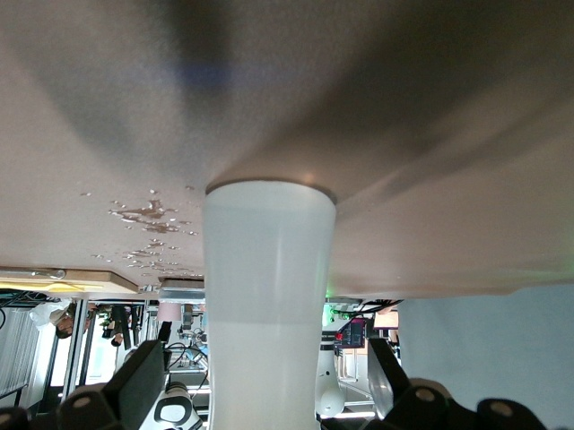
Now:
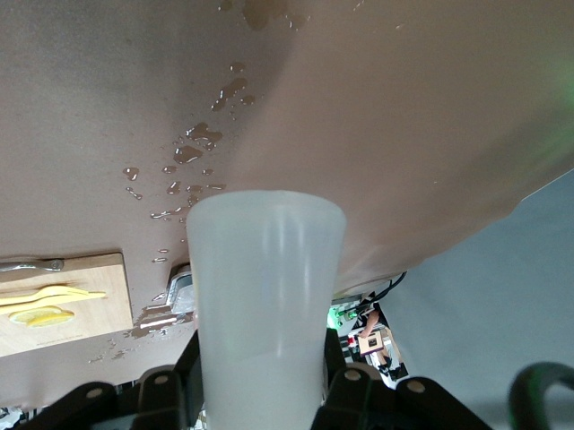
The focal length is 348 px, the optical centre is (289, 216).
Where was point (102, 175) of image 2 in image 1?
[76, 254]
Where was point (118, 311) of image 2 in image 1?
[120, 290]
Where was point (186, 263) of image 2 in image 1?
[170, 278]
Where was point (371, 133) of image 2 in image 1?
hidden
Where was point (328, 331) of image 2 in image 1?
on the gripper
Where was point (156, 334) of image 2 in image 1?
hidden
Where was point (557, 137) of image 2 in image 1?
[537, 274]
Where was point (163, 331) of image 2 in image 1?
hidden
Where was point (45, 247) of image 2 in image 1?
[50, 266]
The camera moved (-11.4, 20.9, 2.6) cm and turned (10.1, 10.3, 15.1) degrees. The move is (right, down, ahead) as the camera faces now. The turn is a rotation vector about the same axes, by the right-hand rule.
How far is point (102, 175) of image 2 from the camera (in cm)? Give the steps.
Same point in image 1: (76, 254)
Lens distortion: small
Without the rotation = (76, 254) rotated by (-10.1, -10.3, -15.1) degrees = (-6, 404)
Shift in y = 404 - 175 = 229 px
Pixels from centre = 404 - 216 = 188 px
Depth = (focal length * move down - pixels from centre * move ahead) / shift = (348 * 20.9 - 188 * 2.6) / 229 = (7273.2 - 488.8) / 229 = 6784.4 / 229 = 29.6 cm
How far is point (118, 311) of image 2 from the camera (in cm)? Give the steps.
Same point in image 1: (120, 290)
Lens distortion: small
Without the rotation = (120, 290) rotated by (-10.1, -10.3, -15.1) degrees = (59, 429)
Shift in y = 429 - 311 = 118 px
Pixels from centre = 429 - 216 = 213 px
Depth = (focal length * move down - pixels from centre * move ahead) / shift = (348 * 20.9 - 213 * 2.6) / 118 = (7273.2 - 553.8) / 118 = 6719.4 / 118 = 56.9 cm
